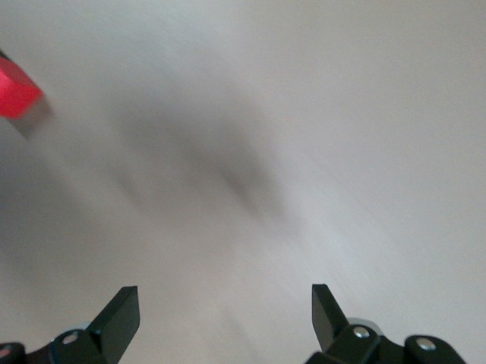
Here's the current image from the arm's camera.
Operator: sideways and vertical correction to aim the gripper at the red cube located at (16, 89)? Give it in inches. Round it. Leave out the unit. Use signs: + is right and up.
Robot: [-7, 5]
Operator: Tell me how much farther the gripper must advance to line up with the red cube located at (16, 89). Give it in inches. Round it. Leave out the unit.
Robot: 4
